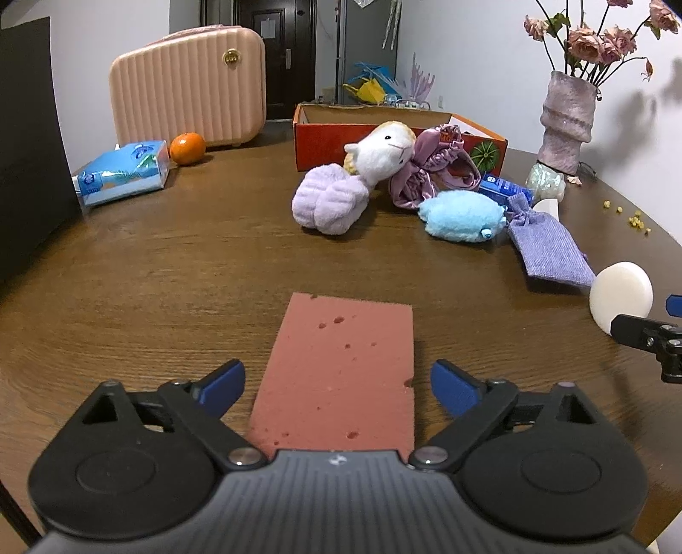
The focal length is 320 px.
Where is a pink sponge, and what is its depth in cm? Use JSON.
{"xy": [341, 362], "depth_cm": 14.9}
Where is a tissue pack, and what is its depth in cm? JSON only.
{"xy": [124, 174], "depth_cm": 35.2}
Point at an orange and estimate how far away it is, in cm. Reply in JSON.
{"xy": [188, 146], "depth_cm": 45.0}
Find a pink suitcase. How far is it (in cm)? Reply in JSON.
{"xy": [188, 85], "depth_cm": 43.9}
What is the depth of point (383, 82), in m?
2.204
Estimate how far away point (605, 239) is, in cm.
34.0
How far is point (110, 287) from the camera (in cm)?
23.2
